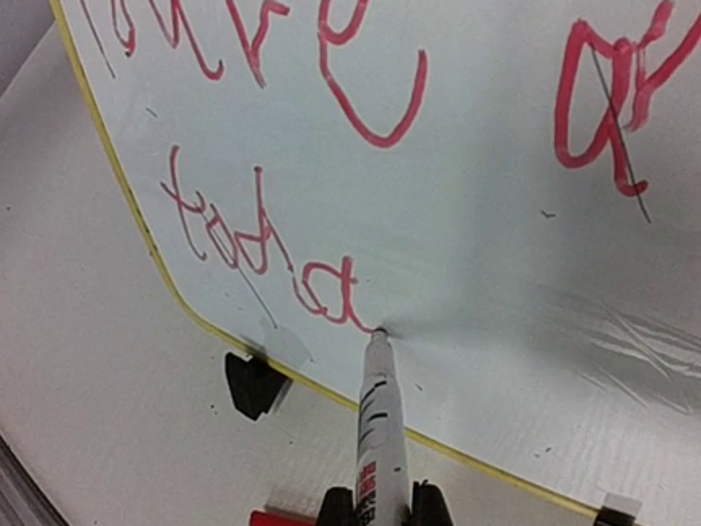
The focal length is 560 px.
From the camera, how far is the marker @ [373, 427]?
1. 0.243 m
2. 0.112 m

2

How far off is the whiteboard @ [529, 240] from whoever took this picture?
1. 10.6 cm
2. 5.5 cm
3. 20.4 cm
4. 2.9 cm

1

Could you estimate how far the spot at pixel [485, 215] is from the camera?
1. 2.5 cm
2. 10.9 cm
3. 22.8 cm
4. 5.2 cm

2

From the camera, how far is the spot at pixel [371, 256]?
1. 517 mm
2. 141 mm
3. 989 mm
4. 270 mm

2

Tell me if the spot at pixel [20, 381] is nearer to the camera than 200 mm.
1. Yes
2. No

2

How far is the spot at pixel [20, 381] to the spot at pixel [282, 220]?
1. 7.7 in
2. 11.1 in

2

